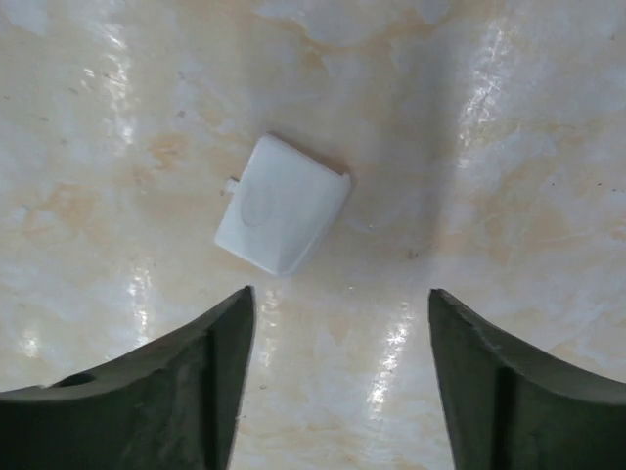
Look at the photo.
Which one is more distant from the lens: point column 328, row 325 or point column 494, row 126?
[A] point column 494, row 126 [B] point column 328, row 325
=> B
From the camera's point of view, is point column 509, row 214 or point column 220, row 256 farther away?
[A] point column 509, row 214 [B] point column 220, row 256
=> B
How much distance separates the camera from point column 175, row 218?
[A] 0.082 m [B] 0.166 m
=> B
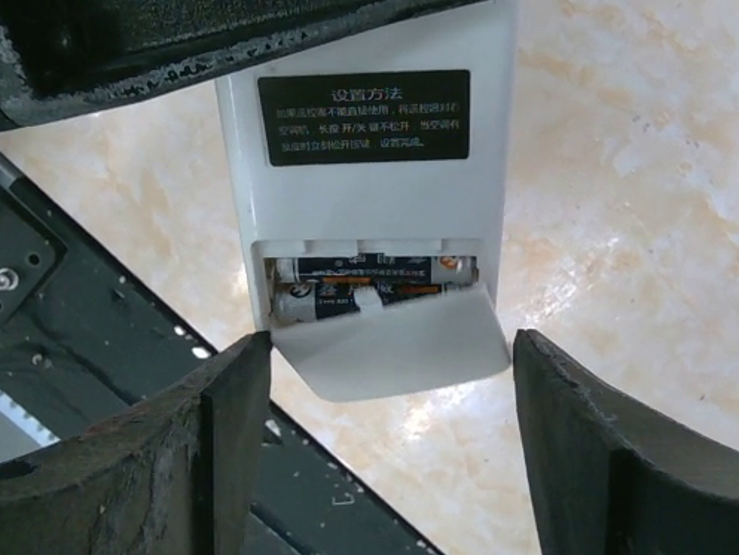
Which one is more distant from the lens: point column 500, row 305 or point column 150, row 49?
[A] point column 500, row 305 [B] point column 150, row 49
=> A
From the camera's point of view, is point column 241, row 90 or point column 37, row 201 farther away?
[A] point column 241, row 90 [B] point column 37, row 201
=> B
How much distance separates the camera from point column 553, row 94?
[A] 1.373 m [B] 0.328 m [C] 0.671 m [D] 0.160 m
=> B
